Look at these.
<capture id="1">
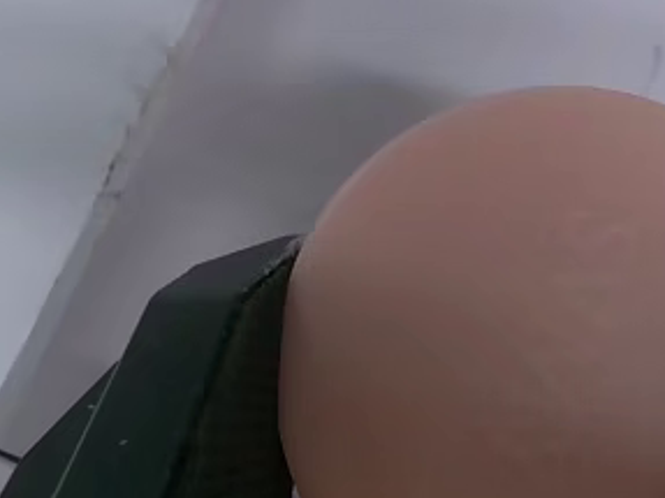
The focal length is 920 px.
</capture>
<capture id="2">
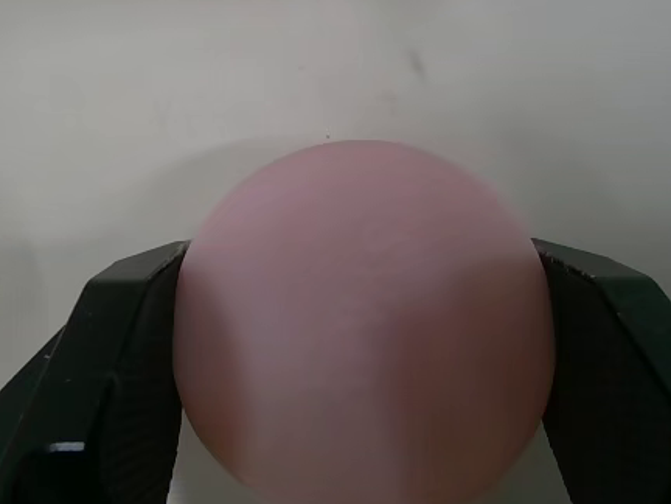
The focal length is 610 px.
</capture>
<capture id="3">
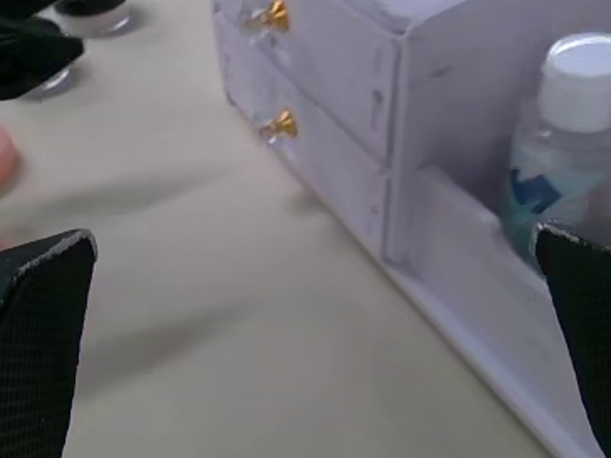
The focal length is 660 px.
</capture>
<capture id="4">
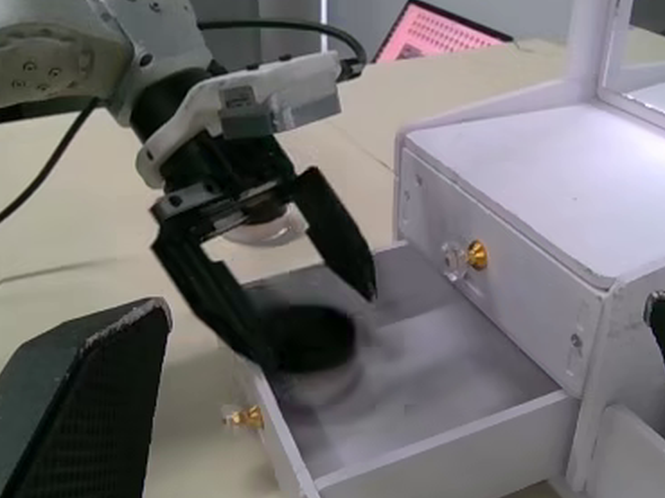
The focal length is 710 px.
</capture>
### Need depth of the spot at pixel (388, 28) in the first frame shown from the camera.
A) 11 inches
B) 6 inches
B)

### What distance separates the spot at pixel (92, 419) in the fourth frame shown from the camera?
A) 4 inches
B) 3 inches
B)

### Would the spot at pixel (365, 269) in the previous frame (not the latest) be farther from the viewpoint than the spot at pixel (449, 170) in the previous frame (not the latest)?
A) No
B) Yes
B)

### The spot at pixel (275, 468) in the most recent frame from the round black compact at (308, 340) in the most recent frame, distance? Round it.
3 inches

